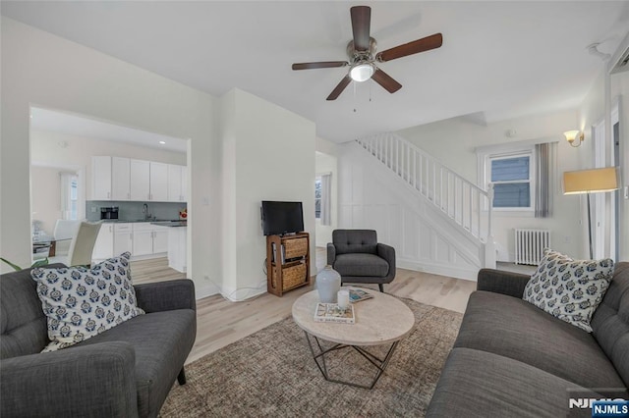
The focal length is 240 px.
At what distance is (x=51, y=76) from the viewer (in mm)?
2059

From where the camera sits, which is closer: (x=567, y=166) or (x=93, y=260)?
(x=567, y=166)

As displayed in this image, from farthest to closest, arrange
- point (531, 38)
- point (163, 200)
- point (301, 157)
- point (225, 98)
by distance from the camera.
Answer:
point (163, 200) > point (301, 157) > point (225, 98) > point (531, 38)

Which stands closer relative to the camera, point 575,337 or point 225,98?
point 575,337

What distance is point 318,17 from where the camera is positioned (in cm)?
183

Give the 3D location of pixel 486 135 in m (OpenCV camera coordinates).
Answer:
(3.33, -1.42, 4.69)

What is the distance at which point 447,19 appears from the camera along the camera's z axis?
1862mm

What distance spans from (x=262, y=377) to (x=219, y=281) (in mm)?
1835

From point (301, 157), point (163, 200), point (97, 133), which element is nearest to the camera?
point (301, 157)

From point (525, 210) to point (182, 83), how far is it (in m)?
5.83

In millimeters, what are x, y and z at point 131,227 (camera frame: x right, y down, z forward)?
(-3834, 380, 5043)

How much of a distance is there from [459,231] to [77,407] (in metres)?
4.35

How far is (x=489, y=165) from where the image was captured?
15.6 feet

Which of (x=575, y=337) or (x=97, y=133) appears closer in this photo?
(x=575, y=337)

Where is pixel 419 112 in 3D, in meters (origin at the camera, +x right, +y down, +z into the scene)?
(1.59, -1.47, 3.66)

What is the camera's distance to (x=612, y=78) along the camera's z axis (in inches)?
92.7

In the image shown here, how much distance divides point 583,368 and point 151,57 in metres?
3.72

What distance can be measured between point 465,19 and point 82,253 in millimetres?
4253

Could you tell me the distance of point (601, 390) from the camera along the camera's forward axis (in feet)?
3.02

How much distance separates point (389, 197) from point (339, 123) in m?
1.70

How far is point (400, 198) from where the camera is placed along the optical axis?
14.8 feet

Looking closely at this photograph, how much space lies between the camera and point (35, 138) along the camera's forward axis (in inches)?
166

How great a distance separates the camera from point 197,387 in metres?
1.50
